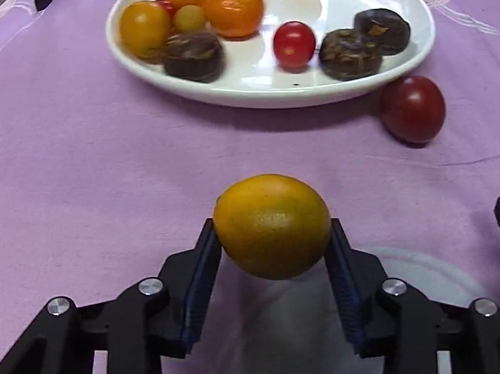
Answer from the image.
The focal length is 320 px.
Prompt: Which is nearest the camera out of the yellow-orange citrus @ x=272, y=226 and the white plate @ x=404, y=70? Answer in a sentence.
Response: Between the yellow-orange citrus @ x=272, y=226 and the white plate @ x=404, y=70, the one more in the foreground is the yellow-orange citrus.

Prompt: From this photo, how wide is the yellow-orange citrus @ x=272, y=226? Measure in centimetres. Answer in a sentence.
Response: The real-world width of the yellow-orange citrus @ x=272, y=226 is close to 3.8 cm.

